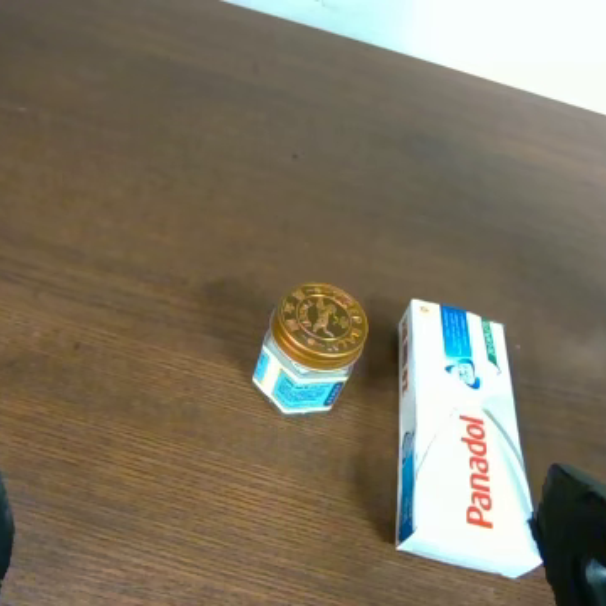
Q1. What's the distance from my viewpoint to the white Panadol box?
A1. Looks like 21.7 centimeters.

Q2. Width of the round gold-coloured disc please.
A2. Probably around 3.8 centimeters.

Q3. Give me the width of the white Panadol box, please.
A3. Roughly 5.0 centimeters.

Q4. i need the depth for the round gold-coloured disc
A4. 22.5 centimeters.

Q5. Q: distance between the white Panadol box at pixel column 463, row 482 and the round gold-coloured disc at pixel column 320, row 318?
A5. 8.6 centimeters

